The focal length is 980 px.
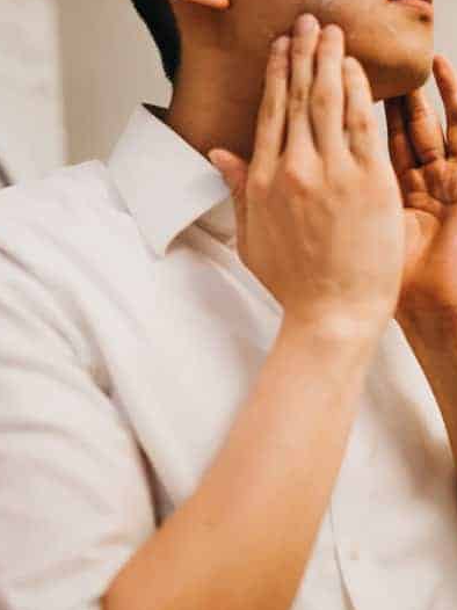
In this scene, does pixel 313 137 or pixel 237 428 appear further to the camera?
pixel 313 137

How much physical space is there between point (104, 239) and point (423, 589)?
34 centimetres

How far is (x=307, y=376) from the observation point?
1.87ft

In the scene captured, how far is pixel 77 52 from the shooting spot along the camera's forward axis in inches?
75.7

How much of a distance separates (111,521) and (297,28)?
417mm

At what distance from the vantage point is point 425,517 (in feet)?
2.40

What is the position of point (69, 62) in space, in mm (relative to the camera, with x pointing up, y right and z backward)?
(472, -308, -1939)

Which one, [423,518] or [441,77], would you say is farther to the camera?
[441,77]

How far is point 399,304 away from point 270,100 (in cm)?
21

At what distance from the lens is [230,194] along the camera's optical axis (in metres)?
0.77

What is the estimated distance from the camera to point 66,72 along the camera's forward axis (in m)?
1.94

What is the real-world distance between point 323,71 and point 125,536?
0.35 m

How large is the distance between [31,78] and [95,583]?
3.65ft

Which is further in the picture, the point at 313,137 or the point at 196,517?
the point at 313,137

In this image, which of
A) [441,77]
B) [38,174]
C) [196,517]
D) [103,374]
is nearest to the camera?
[196,517]

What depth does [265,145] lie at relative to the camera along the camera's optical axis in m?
0.68

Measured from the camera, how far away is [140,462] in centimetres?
63

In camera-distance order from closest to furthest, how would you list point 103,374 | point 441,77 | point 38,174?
point 103,374, point 441,77, point 38,174

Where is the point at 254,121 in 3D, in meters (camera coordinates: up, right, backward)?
(0.16, 0.02, -0.83)

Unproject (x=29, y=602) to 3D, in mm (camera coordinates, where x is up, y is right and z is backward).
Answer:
(-151, -100, -508)

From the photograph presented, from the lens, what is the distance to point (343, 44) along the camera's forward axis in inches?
29.8

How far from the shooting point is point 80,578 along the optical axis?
52 centimetres

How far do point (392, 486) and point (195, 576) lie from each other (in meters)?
0.27
